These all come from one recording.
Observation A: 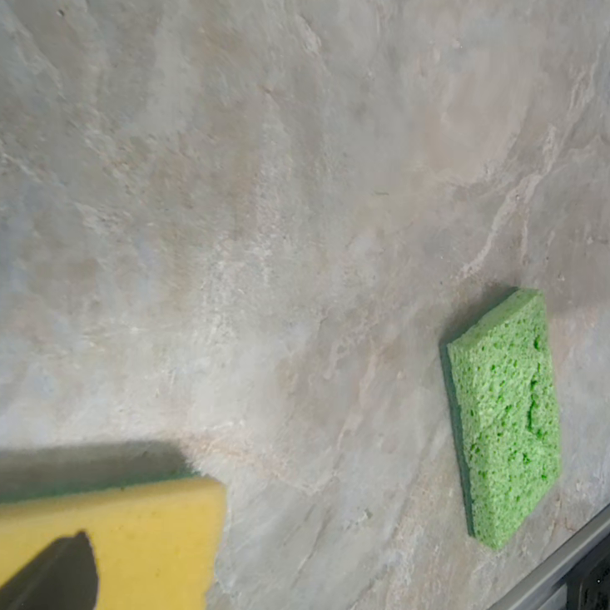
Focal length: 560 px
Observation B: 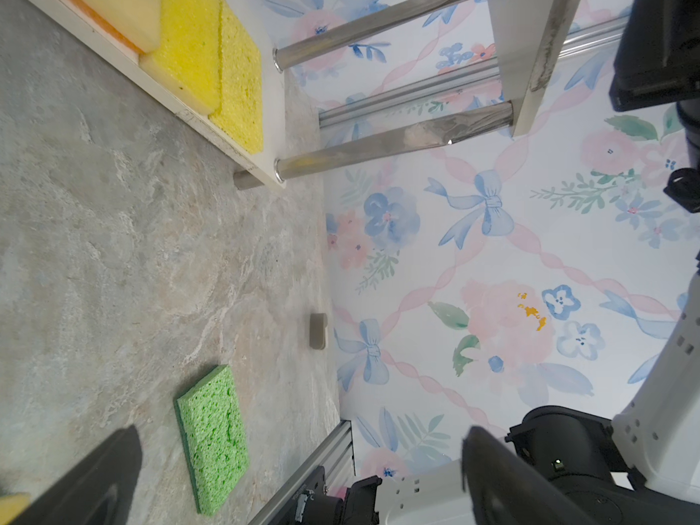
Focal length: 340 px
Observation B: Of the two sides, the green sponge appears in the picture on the left.
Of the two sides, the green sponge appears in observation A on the right.
